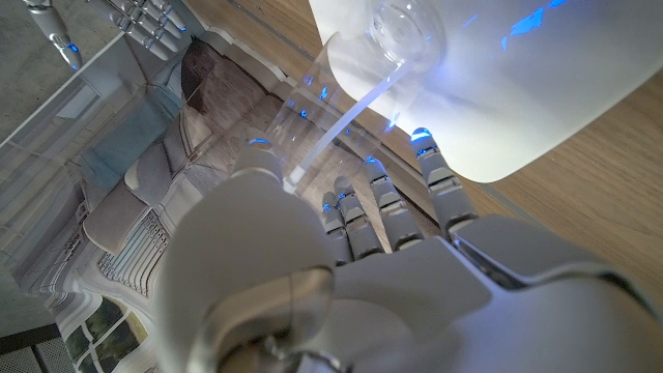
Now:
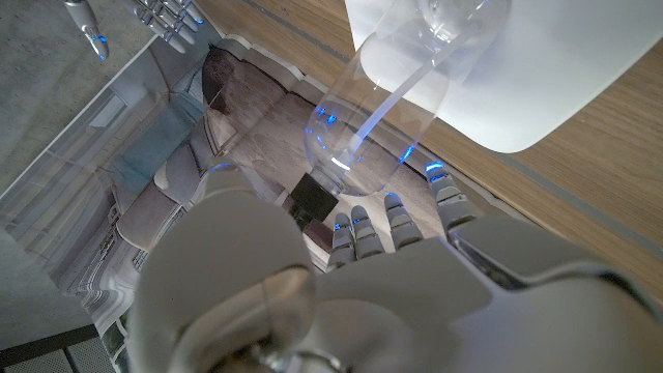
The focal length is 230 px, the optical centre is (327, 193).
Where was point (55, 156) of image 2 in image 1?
[18, 147]
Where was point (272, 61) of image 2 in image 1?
[254, 60]
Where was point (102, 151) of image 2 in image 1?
[71, 144]
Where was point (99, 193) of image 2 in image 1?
[68, 187]
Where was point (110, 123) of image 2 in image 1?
[80, 114]
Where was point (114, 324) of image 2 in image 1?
[79, 328]
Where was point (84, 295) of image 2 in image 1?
[48, 296]
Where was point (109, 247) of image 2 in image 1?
[74, 247]
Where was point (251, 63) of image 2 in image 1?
[231, 60]
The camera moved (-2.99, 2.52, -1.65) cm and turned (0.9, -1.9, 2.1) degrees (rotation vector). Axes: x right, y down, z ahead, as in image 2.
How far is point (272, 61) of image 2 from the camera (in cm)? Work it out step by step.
Match in image 1: (254, 60)
Lens distortion: small, but non-square pixels can throw off triangulation
Depth ≈ 56.8 cm
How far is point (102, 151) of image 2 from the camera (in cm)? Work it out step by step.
Match in image 1: (71, 144)
Lens distortion: small
With the camera's turn undone = (71, 144) rotated by (-0.9, 1.9, -2.1) degrees = (87, 158)
Disparity in x = 87 - 102 = -15 px
Pixels from centre = 87 - 327 = -240 px
Depth = (focal length × move right - pixels from centre × move ahead) / disparity = (230 × (-2.99) - (-240) × (-1.65)) / (-15) = (-687.7 - 396) / (-15) = -1083.7 / (-15) = 72.2 cm
